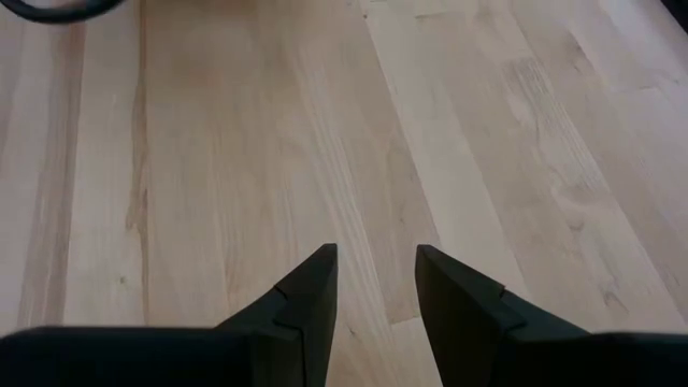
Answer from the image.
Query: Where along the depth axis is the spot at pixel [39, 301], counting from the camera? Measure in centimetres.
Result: roughly 20.8 cm
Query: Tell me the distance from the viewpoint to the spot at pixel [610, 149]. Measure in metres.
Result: roughly 0.276 m
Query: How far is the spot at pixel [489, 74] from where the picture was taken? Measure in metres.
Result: roughly 0.301 m
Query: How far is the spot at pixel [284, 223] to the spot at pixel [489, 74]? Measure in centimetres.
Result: roughly 21.7 cm
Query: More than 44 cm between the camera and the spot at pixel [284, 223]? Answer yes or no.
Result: no
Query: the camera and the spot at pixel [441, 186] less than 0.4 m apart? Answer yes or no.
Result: yes
